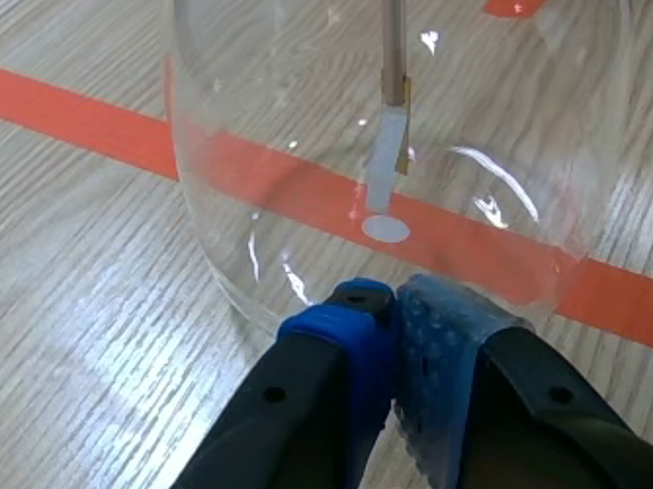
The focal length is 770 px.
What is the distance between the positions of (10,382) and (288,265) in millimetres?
71

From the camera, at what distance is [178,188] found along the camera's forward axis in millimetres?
216

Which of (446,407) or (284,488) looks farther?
(446,407)

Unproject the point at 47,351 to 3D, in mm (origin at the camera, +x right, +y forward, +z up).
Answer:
(-67, 183, -26)

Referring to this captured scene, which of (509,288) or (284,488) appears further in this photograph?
(509,288)

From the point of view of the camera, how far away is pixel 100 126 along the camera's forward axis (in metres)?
0.236

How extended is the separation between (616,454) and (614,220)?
12.1 cm

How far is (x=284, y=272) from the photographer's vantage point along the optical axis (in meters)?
0.188

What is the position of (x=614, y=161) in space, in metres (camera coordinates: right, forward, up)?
(0.079, 0.211, 0.023)

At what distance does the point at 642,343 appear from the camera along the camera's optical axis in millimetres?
174

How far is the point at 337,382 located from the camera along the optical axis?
113 mm

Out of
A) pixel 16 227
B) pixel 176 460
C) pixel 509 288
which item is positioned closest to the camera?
pixel 176 460

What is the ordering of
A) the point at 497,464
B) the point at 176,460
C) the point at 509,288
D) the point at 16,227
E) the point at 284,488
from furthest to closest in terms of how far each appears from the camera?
1. the point at 16,227
2. the point at 509,288
3. the point at 176,460
4. the point at 497,464
5. the point at 284,488

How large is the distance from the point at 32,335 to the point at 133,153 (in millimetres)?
65

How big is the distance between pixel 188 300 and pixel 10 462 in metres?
0.055

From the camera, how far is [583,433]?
9.4 centimetres

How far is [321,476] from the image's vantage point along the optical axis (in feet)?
0.364

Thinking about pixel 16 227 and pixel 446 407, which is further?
pixel 16 227

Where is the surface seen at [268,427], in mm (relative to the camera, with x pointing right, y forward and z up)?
(-7, 97, -23)

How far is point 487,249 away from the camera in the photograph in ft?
0.622

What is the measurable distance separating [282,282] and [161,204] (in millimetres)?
48

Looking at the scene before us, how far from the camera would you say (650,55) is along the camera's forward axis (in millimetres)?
243
